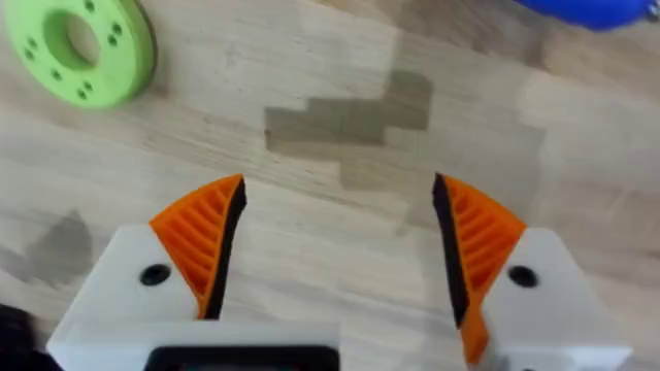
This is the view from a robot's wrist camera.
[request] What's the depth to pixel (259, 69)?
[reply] 10.2 inches
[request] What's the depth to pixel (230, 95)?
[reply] 10.6 inches
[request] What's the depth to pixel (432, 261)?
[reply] 12.5 inches
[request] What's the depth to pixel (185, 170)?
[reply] 11.8 inches
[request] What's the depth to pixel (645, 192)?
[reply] 10.7 inches
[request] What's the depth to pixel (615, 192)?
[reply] 10.8 inches
